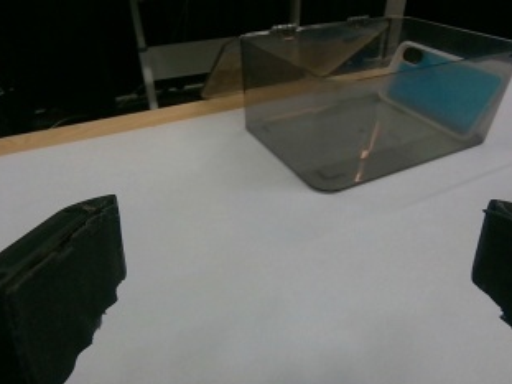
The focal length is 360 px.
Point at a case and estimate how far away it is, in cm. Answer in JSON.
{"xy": [372, 91], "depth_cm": 26.7}
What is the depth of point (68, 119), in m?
1.65
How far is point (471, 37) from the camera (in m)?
0.38
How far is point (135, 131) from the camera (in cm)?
41.0
